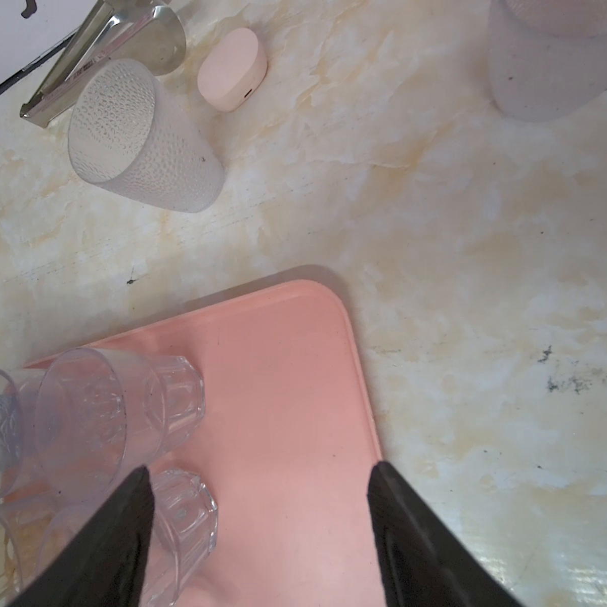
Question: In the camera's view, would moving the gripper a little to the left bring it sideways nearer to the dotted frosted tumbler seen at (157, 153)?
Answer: yes

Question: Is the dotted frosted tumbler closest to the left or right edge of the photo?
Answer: left

